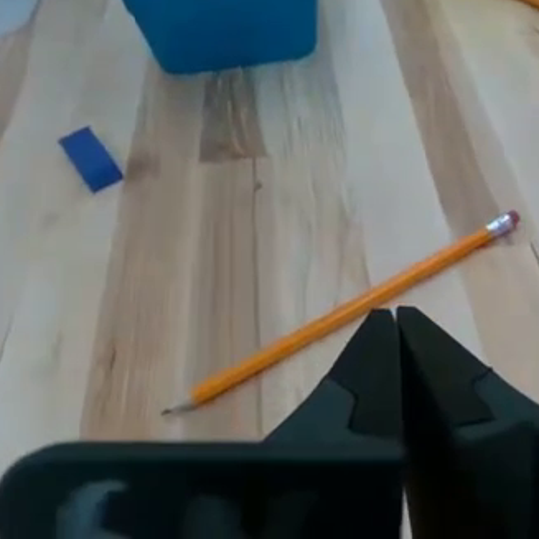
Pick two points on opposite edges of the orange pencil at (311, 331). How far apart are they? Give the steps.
Physical size ≈ 18.9 cm
Endpoints: (166, 413), (518, 216)
Size in the image = √((518 − 166)² + (413 − 216)²) = 403 px
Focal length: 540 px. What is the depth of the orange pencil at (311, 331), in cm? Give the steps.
Depth = focal length × physical size / size in the image = 540 × 18.9 / 403 = 25.3 cm
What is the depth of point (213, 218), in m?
0.29
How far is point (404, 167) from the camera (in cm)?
30.2
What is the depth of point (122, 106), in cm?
35.2
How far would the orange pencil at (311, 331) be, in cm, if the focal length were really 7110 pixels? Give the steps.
Depth = focal length × physical size / size in the image = 7110 × 18.9 / 403 = 333.4 cm
